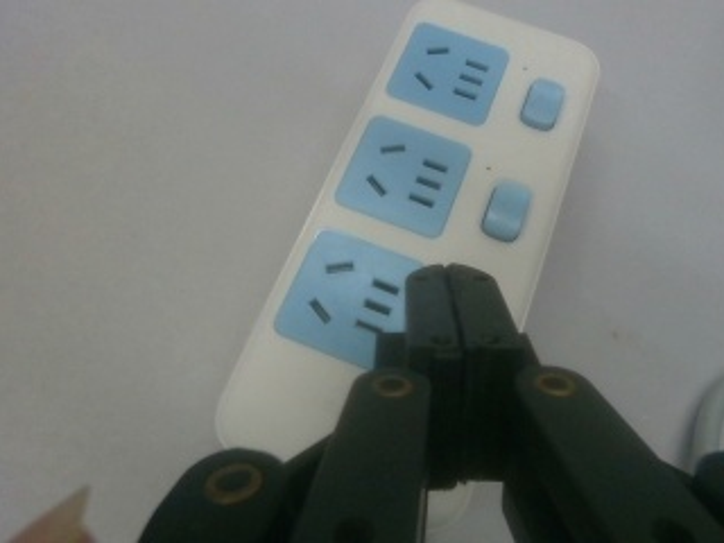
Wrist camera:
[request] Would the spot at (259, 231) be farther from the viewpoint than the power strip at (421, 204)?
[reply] yes
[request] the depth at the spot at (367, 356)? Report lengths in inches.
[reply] 5.2 inches from the camera.
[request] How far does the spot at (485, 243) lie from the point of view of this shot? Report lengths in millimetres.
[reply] Approximately 141 millimetres.
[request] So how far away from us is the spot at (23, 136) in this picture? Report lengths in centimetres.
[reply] I'd say 18.7 centimetres.
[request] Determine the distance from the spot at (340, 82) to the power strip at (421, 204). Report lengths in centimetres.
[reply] Around 7.7 centimetres.
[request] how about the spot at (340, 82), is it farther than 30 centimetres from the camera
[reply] no
